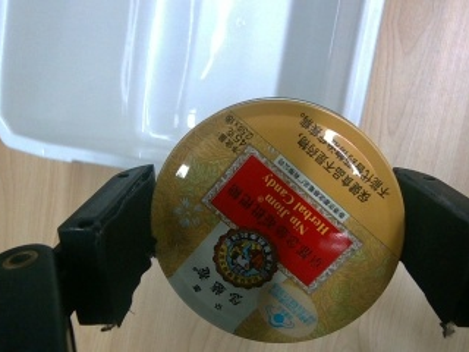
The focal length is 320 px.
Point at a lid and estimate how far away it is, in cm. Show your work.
Position in the image: (277, 209)
Endpoints: (153, 220), (403, 220)
Apparent span = 403 - 153 = 250 px
Real span ~ 6.8 cm
Depth = focal length * real span / apparent span = 320 * 6.8 / 250 = 8.7 cm
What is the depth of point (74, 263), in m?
0.067
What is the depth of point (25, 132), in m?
0.162
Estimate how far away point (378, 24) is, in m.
0.121
